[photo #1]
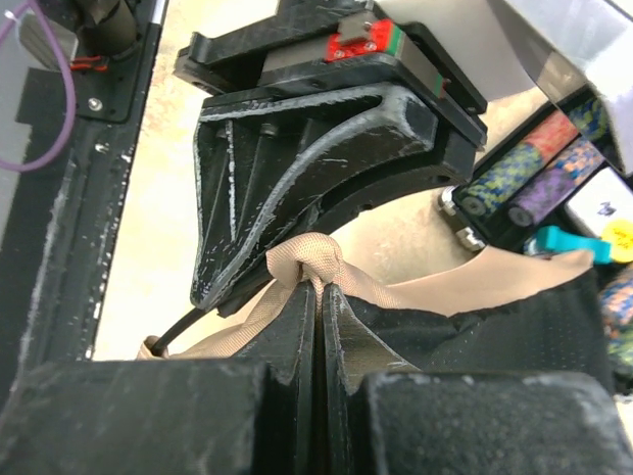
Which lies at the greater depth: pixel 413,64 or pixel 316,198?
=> pixel 316,198
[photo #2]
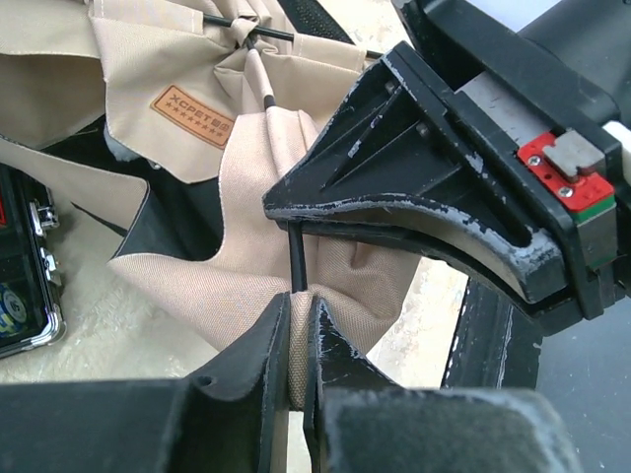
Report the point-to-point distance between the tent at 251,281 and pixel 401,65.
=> 4.0 in
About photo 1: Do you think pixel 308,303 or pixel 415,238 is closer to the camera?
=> pixel 308,303
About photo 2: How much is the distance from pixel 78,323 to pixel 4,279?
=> 2.6 in
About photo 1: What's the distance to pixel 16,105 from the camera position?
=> 17.5 in
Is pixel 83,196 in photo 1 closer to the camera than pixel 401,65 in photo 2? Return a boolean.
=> false
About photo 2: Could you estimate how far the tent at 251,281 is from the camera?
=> 6.4 in
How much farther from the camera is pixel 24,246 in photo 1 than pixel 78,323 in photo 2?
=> 3.6 in
